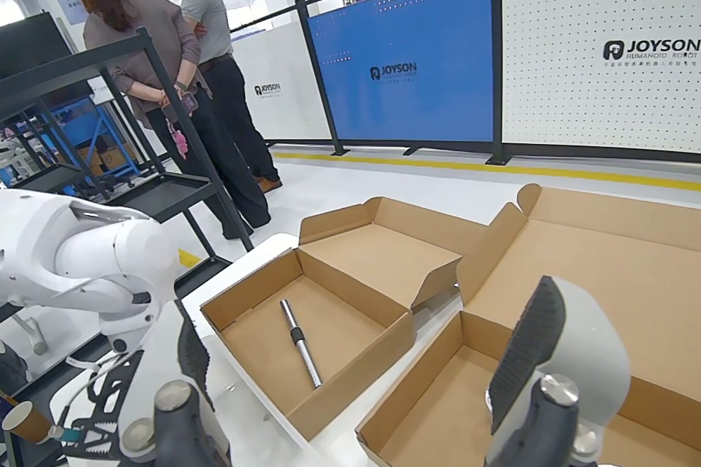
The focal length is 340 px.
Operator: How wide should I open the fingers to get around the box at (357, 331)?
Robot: Approximately 21.5 cm
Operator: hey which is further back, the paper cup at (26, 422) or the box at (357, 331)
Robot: The paper cup
